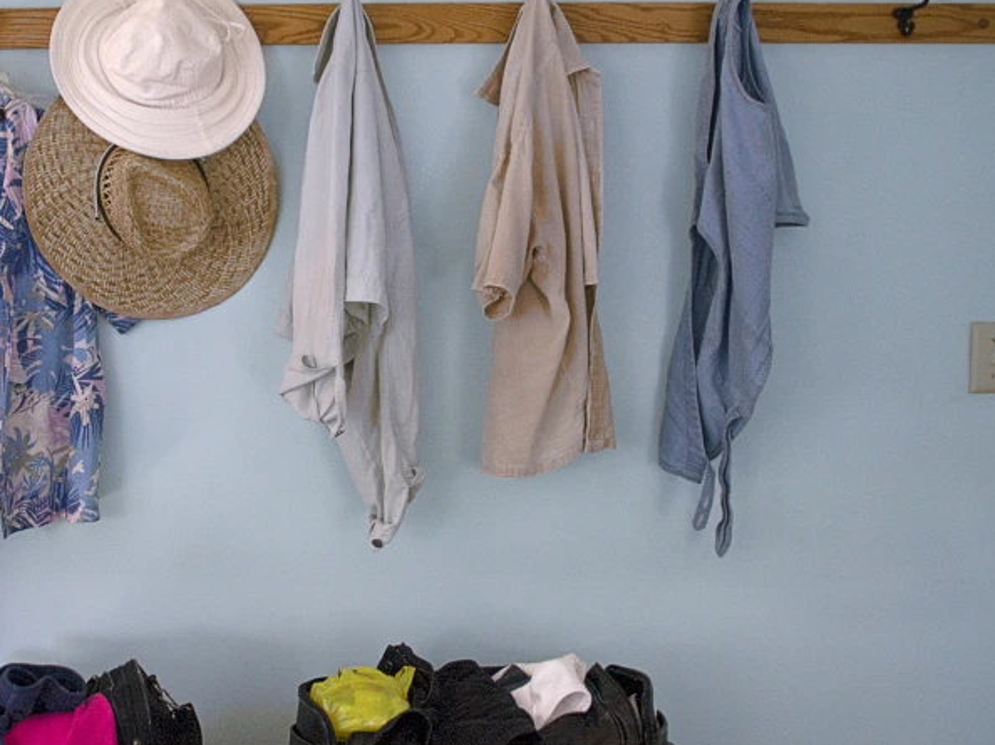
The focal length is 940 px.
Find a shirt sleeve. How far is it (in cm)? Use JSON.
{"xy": [322, 263], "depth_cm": 145.3}
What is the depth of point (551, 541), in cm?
168.3
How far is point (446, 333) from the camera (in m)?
1.65
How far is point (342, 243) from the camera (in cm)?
144.0
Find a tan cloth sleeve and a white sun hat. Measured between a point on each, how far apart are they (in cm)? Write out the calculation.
Tan cloth sleeve: at (506, 231), depth ≈ 144.3 cm
White sun hat: at (158, 62), depth ≈ 144.3 cm
Difference across the image ≈ 59.3 cm
Depth difference = 144.3 - 144.3 = 0.0 cm
Straight-line distance = sqrt(difference across the image^2 + depth difference^2) = sqrt(59.3^2 + 0.0^2) = 59.3 cm
